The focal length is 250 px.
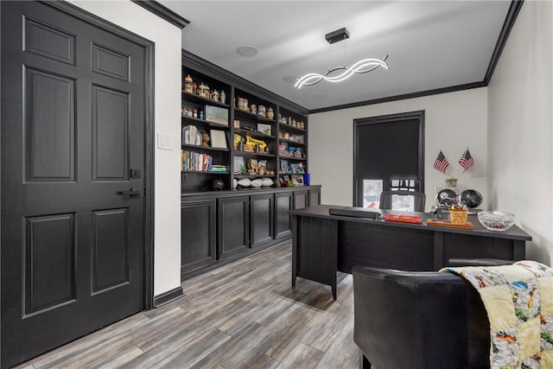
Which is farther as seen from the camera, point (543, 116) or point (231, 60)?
point (231, 60)

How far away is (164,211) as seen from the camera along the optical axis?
2.32 meters

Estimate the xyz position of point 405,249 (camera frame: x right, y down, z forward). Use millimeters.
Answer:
(1076, 540, 2092)

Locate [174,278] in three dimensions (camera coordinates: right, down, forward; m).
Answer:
(-0.98, 0.91, 2.43)

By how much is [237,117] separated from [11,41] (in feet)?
9.25

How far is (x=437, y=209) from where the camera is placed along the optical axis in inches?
88.3

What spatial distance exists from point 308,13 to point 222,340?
2.76 meters

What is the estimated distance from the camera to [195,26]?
8.00 ft

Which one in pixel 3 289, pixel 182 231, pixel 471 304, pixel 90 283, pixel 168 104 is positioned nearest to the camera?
pixel 471 304

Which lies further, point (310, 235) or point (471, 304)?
point (310, 235)

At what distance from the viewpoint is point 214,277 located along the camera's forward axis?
294cm

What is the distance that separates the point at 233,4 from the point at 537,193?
267 centimetres

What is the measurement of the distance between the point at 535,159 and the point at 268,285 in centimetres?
248

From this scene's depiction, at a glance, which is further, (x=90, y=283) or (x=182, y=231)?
(x=182, y=231)

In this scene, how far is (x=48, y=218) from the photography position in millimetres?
1678

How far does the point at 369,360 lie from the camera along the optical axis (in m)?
1.25

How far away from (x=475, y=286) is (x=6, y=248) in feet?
7.88

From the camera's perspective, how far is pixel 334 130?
5.21 metres

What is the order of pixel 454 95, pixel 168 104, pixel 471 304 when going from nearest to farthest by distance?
1. pixel 471 304
2. pixel 168 104
3. pixel 454 95

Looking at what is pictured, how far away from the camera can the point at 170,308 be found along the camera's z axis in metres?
2.24

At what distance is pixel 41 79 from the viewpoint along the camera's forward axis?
64.4 inches

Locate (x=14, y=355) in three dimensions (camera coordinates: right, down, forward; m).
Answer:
(-1.61, 1.05, 1.54)

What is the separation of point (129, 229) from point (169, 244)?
0.41 meters
